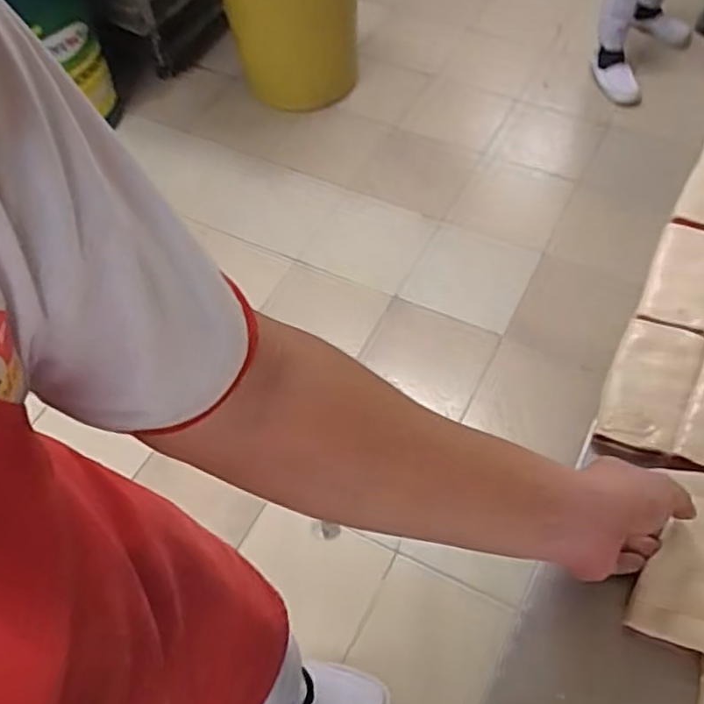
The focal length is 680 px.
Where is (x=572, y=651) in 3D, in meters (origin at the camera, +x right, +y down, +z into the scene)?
(0.173, 0.233, 0.516)

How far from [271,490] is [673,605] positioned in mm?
329

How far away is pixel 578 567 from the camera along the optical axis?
45.0 cm

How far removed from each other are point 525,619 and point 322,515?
0.234 m

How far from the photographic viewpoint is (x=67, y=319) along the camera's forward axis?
25.6cm

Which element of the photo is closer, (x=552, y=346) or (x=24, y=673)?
(x=24, y=673)

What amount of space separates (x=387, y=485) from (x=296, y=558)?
1.136 meters

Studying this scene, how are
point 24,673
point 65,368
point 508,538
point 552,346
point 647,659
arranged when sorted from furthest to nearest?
point 552,346
point 647,659
point 508,538
point 65,368
point 24,673

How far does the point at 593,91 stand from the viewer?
2297 millimetres

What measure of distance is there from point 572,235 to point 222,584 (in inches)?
64.08

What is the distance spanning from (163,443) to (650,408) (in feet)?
1.432

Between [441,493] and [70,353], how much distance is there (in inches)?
8.78

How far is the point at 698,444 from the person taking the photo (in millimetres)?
579

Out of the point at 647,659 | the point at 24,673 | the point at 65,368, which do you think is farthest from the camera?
the point at 647,659

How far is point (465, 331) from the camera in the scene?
176.6cm

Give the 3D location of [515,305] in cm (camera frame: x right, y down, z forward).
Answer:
(46.3, -12.8, 187.8)

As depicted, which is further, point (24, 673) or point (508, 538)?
point (508, 538)

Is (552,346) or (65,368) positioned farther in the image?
(552,346)

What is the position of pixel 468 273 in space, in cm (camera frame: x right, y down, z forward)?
(34.3, -22.3, 194.1)

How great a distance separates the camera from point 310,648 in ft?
4.563

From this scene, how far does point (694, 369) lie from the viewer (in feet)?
2.056

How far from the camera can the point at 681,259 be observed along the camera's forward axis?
0.699 meters

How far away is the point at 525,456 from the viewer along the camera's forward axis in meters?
0.433
